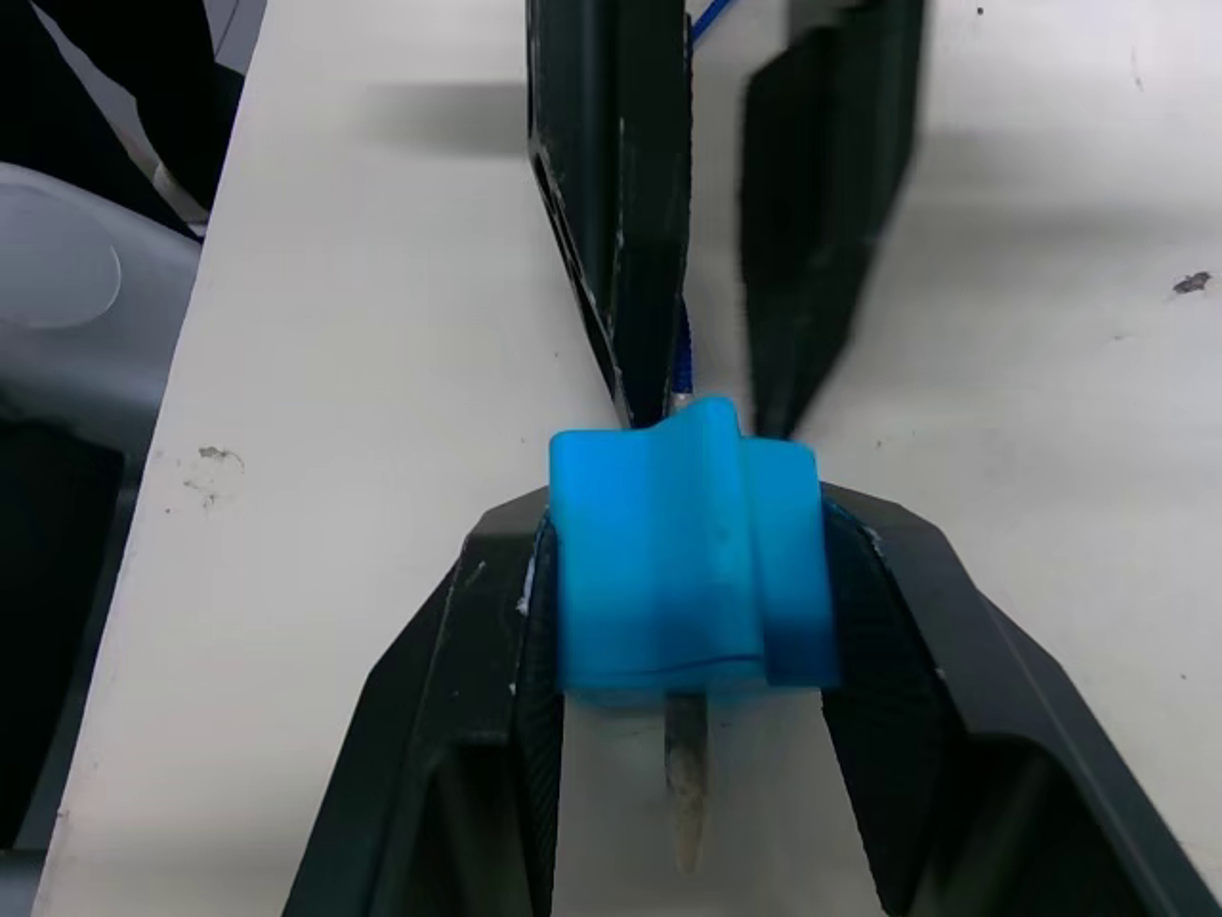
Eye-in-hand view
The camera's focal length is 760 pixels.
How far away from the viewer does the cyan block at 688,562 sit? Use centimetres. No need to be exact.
Roughly 8 cm

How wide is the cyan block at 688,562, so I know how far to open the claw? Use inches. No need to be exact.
Roughly 1 in

